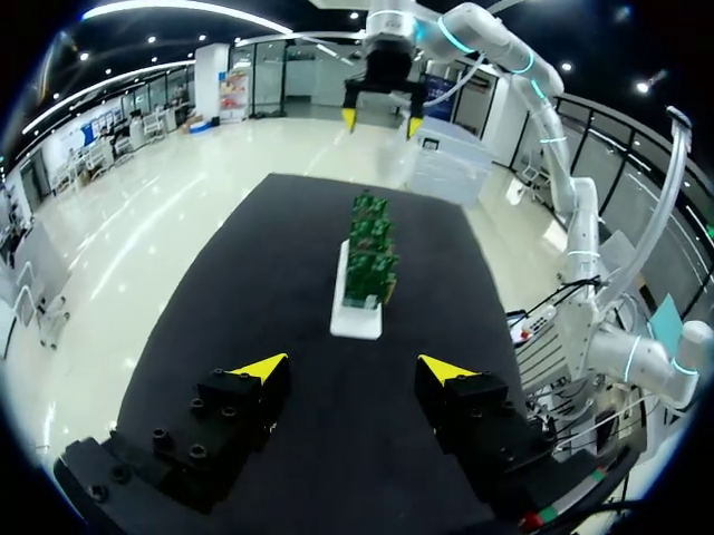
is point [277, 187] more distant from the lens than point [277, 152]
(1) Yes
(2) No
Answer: 2
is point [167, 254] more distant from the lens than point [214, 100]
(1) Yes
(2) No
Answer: 2
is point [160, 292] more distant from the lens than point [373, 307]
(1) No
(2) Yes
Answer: 2
